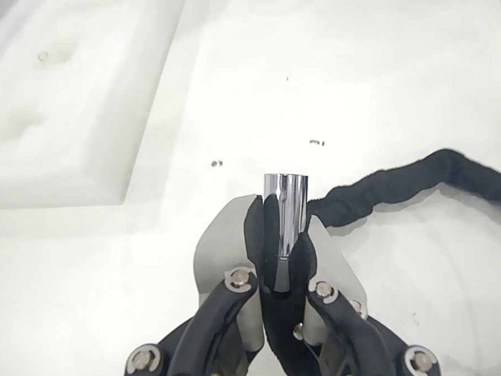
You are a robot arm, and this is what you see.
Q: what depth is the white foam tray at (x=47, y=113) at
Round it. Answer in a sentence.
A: The z-distance from the camera to the white foam tray at (x=47, y=113) is 21 cm.
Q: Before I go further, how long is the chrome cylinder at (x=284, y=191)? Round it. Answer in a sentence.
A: Measured along its longest side, the chrome cylinder at (x=284, y=191) is about 5 cm.
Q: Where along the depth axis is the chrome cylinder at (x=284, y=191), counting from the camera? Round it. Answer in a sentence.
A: Relative to the camera, the chrome cylinder at (x=284, y=191) sits at a depth of 12 cm.
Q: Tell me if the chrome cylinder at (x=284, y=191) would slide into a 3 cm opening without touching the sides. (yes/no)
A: yes
